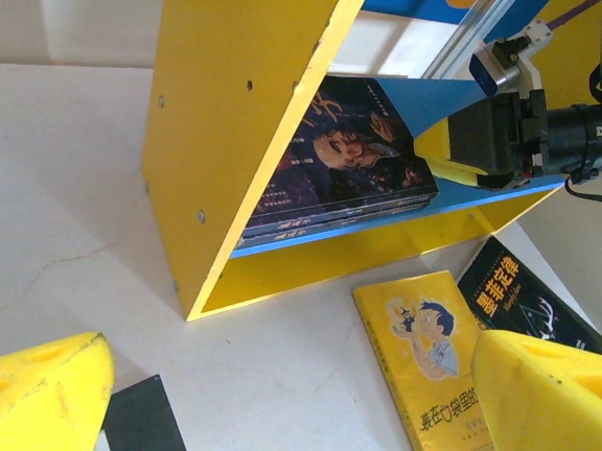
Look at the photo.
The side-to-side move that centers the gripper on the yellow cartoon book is 158 millimetres to the right.
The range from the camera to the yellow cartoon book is 481 millimetres.
